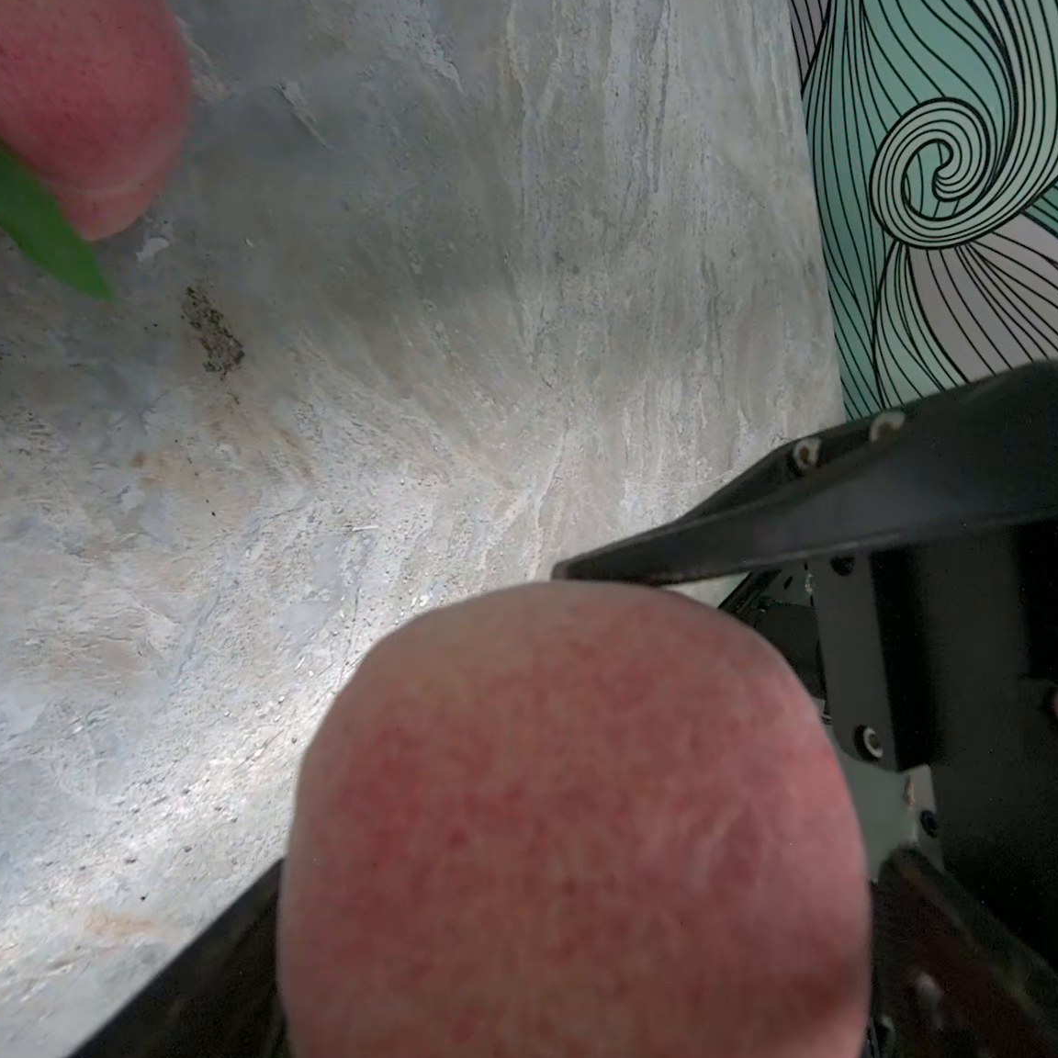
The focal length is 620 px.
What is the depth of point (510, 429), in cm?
32.0
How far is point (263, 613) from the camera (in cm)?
23.8
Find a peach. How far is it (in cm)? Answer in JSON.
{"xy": [535, 902], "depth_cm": 6.4}
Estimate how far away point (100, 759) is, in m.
0.204
